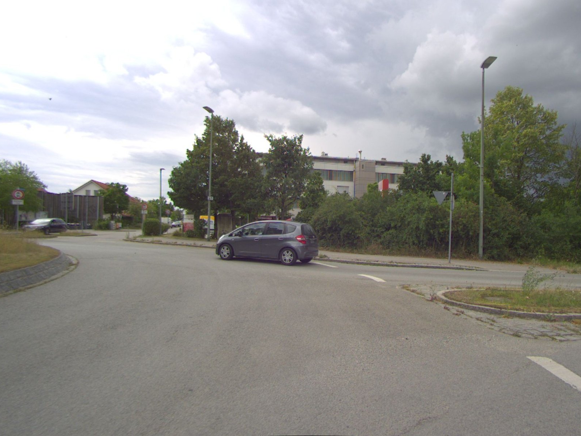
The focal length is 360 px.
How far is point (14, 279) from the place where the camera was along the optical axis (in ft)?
21.5

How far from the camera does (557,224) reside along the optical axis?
1460cm

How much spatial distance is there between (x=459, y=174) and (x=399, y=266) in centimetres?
770

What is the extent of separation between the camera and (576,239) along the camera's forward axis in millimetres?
14665

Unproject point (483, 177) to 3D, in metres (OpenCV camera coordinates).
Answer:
(9.26, -1.86, 16.59)

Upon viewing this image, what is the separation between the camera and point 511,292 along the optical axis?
623 centimetres

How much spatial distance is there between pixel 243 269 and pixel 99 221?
5452 centimetres

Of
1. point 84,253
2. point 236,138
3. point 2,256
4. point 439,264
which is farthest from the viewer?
point 236,138

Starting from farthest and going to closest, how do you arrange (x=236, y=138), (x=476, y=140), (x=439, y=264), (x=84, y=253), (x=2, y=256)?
(x=236, y=138) > (x=476, y=140) > (x=439, y=264) > (x=84, y=253) > (x=2, y=256)

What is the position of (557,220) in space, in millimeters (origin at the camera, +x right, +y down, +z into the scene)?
(11541, 106, 14766)

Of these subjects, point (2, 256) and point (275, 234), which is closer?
point (2, 256)

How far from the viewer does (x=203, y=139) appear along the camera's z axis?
89.2ft

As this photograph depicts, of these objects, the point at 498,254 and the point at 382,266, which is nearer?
the point at 382,266

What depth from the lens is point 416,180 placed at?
20.2 m

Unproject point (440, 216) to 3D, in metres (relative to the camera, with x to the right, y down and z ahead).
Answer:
(6.72, -0.07, 15.66)

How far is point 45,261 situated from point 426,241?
46.7 feet

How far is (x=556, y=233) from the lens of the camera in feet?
51.0

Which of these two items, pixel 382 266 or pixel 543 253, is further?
pixel 543 253

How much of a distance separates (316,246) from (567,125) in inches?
481

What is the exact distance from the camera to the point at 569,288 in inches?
268

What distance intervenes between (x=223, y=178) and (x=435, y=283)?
18.2 metres

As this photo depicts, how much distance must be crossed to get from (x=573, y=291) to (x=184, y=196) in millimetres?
24584

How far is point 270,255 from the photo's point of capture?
43.6 ft
